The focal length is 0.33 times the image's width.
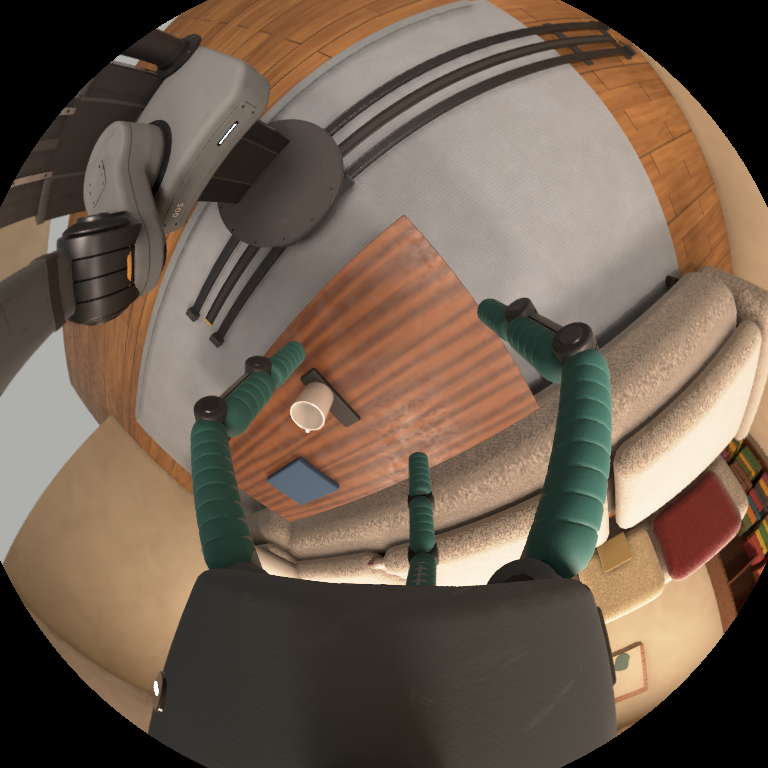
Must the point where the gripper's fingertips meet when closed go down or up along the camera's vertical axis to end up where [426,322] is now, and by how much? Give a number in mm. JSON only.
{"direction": "up", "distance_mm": 137}

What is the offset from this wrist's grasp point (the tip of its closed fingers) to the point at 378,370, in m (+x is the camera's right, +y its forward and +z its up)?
(-0.024, 0.471, 0.032)

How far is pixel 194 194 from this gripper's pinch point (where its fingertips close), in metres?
0.40

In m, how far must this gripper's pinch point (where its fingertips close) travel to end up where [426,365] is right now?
0.46

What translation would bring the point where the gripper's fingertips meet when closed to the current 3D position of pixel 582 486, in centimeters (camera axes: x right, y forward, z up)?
(2.8, -13.0, -2.2)

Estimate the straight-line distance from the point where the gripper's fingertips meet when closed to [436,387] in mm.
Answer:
495

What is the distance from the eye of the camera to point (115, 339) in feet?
3.94

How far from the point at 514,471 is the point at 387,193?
107.2 centimetres

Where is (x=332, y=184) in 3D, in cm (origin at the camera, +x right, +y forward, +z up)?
(-14.1, 53.8, 54.6)

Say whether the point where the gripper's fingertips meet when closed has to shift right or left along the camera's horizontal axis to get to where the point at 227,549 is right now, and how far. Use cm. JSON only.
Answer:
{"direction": "left", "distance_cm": 5.0}

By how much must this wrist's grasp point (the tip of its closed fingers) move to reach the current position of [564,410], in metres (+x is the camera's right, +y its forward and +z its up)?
(0.034, -0.115, -0.009)

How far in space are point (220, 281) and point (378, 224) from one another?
29.45 inches

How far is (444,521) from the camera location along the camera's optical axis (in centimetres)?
91.9

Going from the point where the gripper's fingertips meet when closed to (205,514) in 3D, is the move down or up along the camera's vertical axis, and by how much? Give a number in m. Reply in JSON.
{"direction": "down", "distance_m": 0.038}

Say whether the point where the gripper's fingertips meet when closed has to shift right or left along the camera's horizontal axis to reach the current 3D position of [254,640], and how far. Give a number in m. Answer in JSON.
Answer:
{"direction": "left", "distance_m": 0.025}

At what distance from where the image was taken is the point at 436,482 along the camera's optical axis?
96.9 centimetres

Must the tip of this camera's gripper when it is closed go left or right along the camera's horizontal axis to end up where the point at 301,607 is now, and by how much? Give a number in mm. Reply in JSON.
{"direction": "left", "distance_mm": 20}

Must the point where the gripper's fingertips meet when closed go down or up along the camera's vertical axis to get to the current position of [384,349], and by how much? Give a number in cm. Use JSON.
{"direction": "up", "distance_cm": 8.0}

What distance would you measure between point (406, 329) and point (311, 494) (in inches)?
29.79

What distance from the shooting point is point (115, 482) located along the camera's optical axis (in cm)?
149.9
